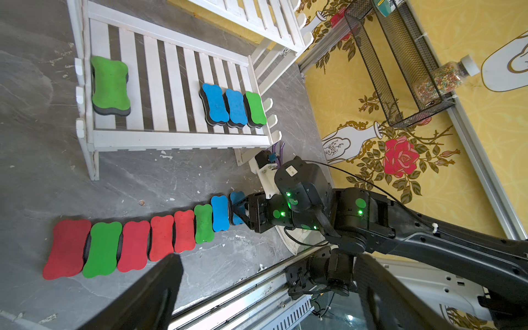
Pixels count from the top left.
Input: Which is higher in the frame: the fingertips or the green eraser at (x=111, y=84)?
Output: The green eraser at (x=111, y=84).
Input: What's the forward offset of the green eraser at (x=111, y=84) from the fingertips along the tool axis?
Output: 18.9cm.
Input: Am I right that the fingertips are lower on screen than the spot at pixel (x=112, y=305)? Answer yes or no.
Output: No.
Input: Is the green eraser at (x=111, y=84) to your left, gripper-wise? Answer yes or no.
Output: Yes.
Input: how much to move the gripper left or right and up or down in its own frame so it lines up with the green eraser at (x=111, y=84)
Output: Left by 19.7cm; up by 6.3cm.
